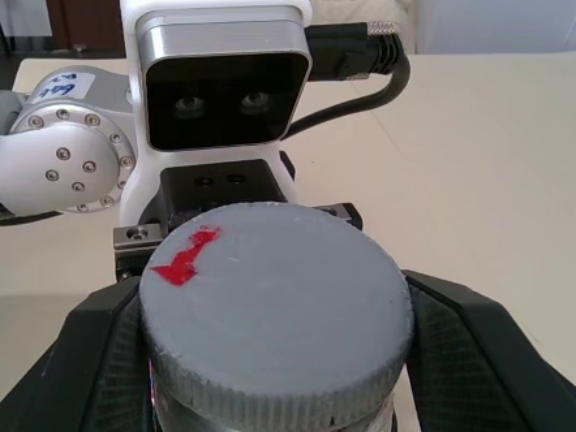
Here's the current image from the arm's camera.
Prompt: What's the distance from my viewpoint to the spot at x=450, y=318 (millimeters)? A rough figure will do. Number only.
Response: 82

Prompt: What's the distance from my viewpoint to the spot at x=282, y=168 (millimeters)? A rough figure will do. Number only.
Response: 188

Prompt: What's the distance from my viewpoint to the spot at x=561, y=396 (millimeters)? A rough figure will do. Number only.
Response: 65

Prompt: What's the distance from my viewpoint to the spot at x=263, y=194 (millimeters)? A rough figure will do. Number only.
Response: 159

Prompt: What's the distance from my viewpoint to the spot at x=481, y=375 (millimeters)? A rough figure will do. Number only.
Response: 70

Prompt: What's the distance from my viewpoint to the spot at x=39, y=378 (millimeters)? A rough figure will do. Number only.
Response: 65

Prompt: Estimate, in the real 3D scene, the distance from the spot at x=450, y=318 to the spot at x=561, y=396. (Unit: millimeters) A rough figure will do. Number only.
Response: 20

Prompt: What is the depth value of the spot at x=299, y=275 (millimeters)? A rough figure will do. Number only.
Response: 93

